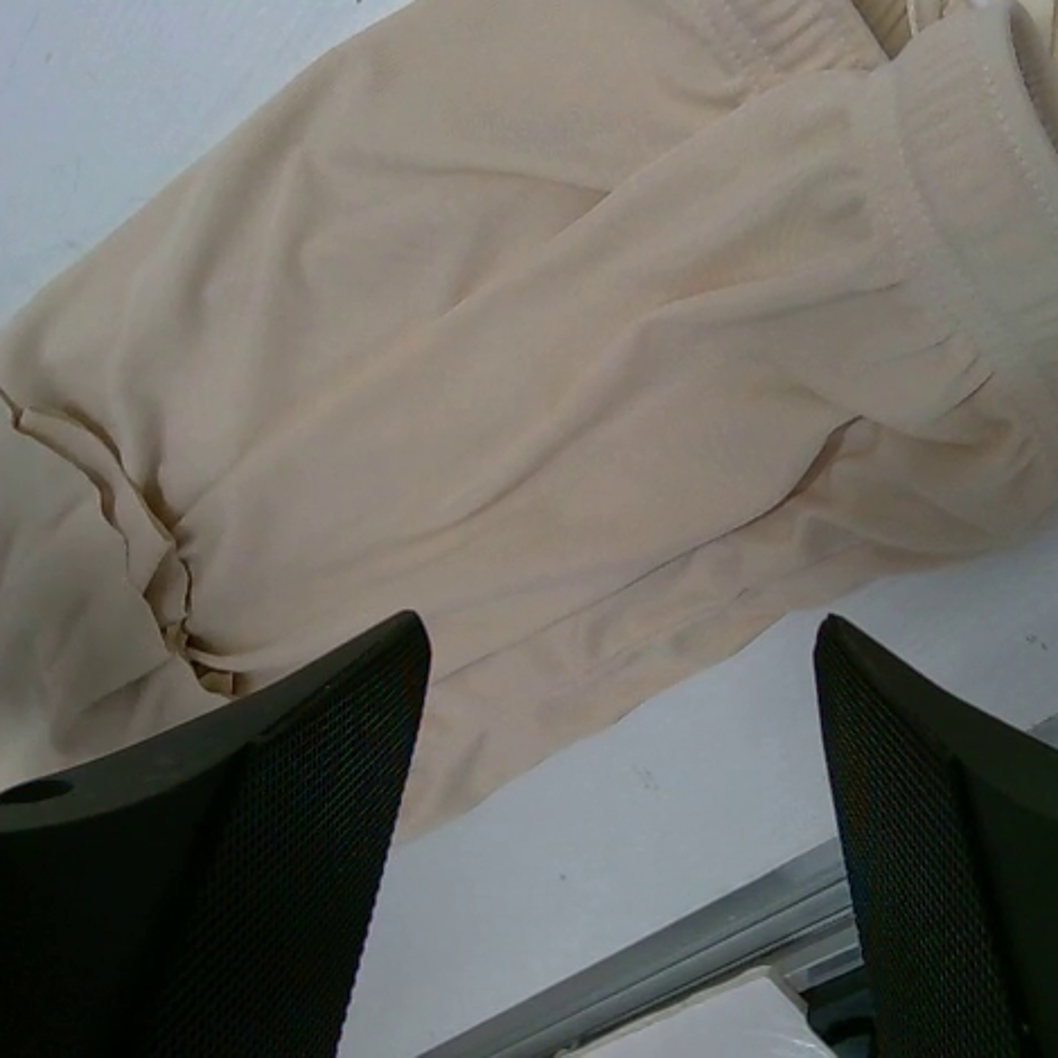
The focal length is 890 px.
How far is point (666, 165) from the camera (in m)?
0.238
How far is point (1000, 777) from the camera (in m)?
0.080
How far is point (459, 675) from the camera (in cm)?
32.8
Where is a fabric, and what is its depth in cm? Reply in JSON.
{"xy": [612, 319], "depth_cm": 26.2}
